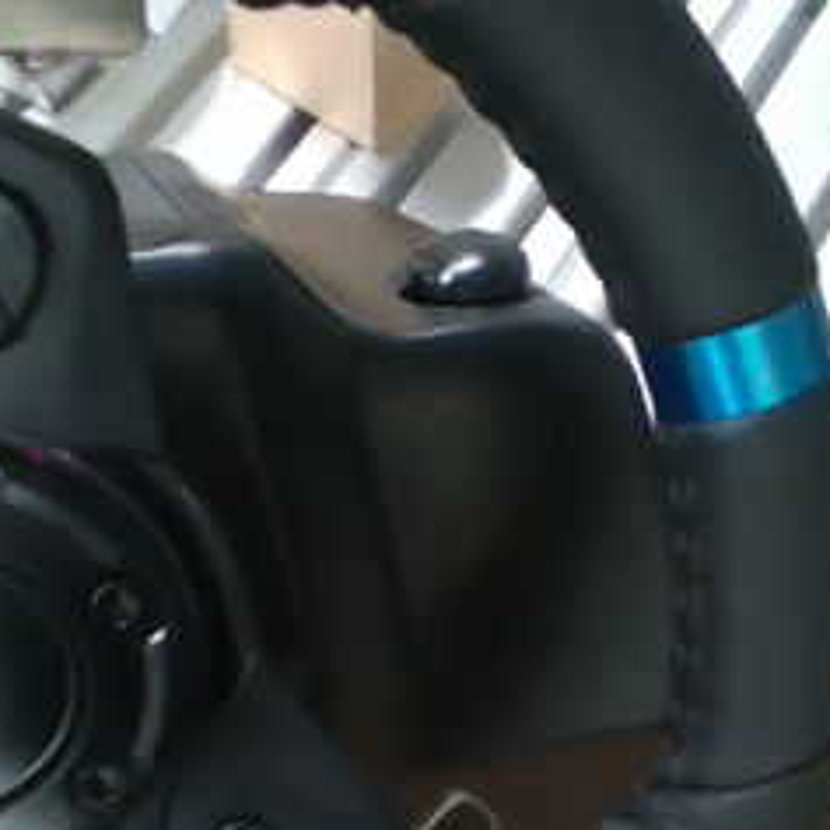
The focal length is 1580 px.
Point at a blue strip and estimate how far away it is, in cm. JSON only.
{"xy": [751, 362], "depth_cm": 19.7}
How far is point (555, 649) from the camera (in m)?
0.321
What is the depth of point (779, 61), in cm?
52.8
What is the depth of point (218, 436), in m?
0.275
